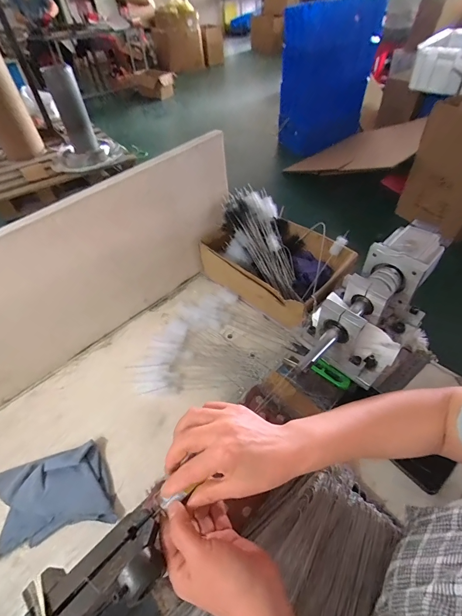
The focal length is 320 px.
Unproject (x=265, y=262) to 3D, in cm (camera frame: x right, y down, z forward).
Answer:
(7.1, -9.4, 65.3)

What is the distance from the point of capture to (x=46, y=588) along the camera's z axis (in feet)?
0.884

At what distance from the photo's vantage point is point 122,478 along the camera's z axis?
1.570ft

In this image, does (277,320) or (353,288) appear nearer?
(353,288)

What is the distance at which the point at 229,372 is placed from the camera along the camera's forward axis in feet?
1.896

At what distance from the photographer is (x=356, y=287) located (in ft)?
1.533

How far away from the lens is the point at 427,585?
0.232m

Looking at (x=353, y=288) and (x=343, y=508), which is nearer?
(x=343, y=508)

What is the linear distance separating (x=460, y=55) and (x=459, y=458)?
2.338 meters

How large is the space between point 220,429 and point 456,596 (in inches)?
7.79

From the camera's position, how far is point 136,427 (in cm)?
52.9

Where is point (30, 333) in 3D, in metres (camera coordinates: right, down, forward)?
(-0.340, 0.044, 0.540)

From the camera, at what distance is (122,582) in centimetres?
27.1

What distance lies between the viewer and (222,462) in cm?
28.2

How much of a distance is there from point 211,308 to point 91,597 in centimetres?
46.9

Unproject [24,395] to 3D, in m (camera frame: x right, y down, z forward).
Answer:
(-0.373, 0.157, 0.574)

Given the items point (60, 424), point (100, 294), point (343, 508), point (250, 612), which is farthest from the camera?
point (100, 294)

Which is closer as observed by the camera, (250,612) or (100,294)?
(250,612)

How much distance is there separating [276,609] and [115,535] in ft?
0.493

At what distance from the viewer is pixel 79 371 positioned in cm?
59.9

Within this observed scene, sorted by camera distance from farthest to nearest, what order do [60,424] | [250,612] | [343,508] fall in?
[60,424] → [343,508] → [250,612]

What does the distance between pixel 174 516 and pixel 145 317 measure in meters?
0.439

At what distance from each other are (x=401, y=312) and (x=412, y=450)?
254 mm
